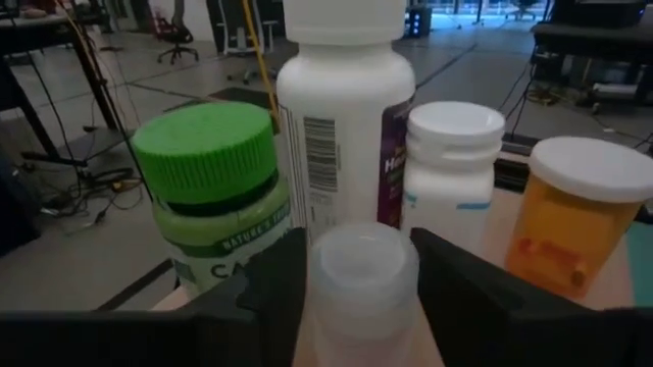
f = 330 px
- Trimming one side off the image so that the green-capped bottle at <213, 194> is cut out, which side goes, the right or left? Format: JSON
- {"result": "left"}
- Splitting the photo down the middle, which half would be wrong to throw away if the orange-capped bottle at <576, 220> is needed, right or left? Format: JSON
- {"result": "right"}
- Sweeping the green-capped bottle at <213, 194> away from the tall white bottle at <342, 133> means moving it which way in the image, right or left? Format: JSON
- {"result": "left"}
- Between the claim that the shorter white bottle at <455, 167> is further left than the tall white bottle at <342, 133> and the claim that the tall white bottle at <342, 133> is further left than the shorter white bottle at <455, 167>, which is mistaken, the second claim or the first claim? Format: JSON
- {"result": "the first claim"}
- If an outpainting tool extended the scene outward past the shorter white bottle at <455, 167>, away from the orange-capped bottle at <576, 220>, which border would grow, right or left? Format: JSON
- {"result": "left"}
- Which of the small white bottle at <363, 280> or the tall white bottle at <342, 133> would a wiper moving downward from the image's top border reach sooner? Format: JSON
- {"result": "the tall white bottle"}
